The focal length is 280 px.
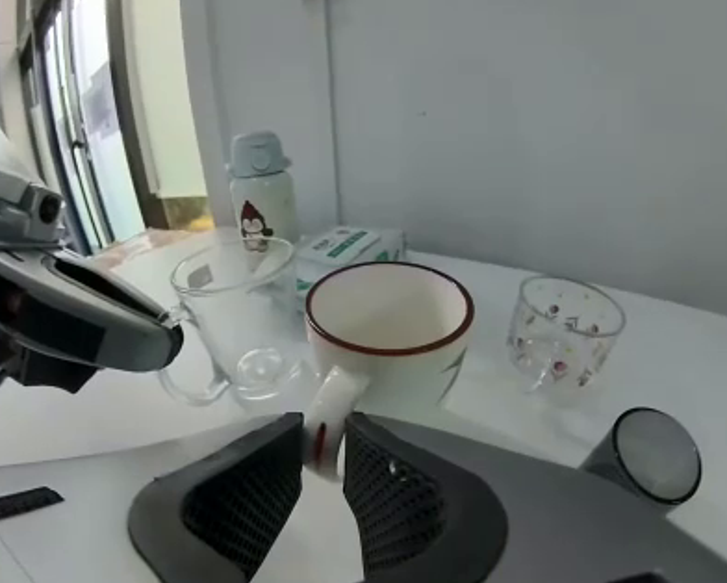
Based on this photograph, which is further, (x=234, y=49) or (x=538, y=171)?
(x=234, y=49)

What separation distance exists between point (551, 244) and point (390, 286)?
16.74 inches

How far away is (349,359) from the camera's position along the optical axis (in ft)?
0.370

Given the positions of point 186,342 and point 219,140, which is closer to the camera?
point 186,342

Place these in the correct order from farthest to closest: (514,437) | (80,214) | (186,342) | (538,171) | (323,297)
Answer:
(80,214), (538,171), (186,342), (514,437), (323,297)

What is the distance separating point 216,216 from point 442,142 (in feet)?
1.936

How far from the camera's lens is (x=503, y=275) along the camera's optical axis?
0.355 metres

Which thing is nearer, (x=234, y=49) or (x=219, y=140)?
(x=234, y=49)

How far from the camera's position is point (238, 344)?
154mm

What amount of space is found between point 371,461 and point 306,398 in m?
0.121

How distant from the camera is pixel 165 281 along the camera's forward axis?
1.214 ft

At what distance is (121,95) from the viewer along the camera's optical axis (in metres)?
0.914

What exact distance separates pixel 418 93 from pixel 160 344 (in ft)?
1.630

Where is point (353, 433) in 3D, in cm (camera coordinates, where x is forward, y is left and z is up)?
(9.4, 0.3, -5.0)

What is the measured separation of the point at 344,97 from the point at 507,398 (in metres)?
0.518

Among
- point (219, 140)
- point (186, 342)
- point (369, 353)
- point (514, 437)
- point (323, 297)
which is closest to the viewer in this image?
point (369, 353)

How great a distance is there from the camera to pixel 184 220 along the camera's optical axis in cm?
132.1

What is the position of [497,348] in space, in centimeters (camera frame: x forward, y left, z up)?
(23.9, -11.9, -5.0)

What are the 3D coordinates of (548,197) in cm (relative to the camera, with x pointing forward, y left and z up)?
(40.7, -30.2, 14.6)

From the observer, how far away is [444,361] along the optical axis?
116 mm

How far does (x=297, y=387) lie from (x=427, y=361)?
126 millimetres

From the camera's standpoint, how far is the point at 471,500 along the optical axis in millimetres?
56

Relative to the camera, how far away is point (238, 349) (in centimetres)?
15.6
